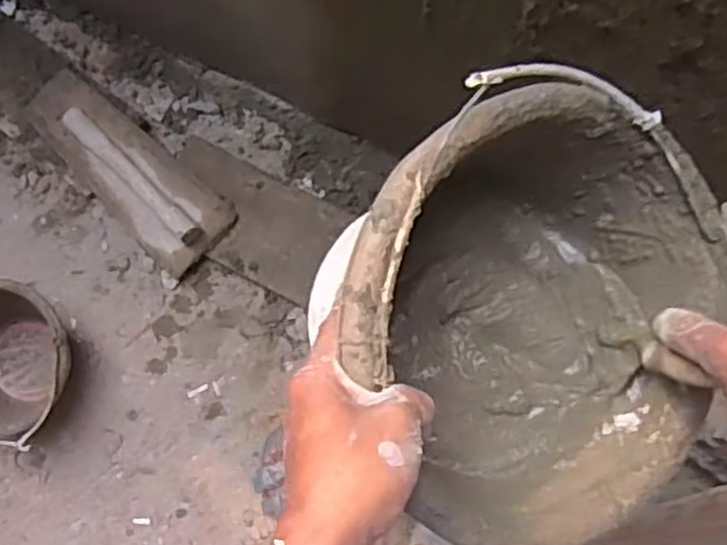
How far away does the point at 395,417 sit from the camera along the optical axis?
0.34 meters

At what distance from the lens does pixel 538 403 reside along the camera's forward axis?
50.3 centimetres

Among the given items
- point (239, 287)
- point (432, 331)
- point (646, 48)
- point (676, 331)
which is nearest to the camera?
point (676, 331)

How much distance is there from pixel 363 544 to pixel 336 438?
0.05m

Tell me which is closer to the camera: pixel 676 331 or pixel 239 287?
pixel 676 331

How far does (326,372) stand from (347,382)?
11 mm

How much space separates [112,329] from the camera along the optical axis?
1.22 m

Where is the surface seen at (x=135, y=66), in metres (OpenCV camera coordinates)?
(-0.408, -0.363, 1.326)

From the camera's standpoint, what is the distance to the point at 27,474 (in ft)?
3.90

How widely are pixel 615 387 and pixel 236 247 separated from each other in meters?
0.83

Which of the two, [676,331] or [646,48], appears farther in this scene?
[646,48]

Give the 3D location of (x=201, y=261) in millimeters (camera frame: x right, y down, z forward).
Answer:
(-275, -17, 1243)

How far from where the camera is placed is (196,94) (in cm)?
133.3

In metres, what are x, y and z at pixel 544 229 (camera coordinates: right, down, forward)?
(0.114, -0.025, 0.537)

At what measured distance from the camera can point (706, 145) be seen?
86.9cm

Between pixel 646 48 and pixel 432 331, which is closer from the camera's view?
pixel 432 331

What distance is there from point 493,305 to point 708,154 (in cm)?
46.9

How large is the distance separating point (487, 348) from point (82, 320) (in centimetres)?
91.0

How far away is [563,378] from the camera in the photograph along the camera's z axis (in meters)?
0.51

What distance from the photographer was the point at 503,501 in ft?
1.60

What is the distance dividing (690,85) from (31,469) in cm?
107.9

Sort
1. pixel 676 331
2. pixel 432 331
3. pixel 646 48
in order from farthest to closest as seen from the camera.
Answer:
pixel 646 48
pixel 432 331
pixel 676 331

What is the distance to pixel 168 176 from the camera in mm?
1235
